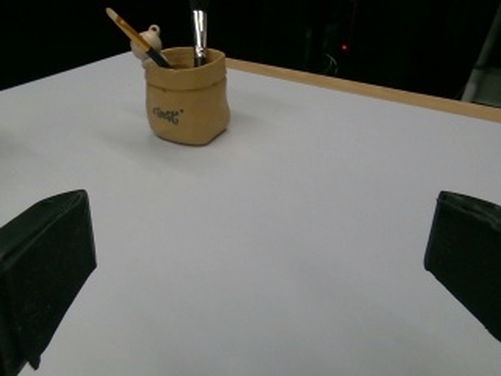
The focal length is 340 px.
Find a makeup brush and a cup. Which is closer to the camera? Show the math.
Makeup brush: pixel (141, 43), depth: about 28.4 cm
Cup: pixel (188, 113), depth: about 31.4 cm
Depths: 28.4 < 31.4
Closer: makeup brush
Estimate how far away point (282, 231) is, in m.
0.23
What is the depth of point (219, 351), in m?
0.17
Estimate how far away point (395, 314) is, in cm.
17.6
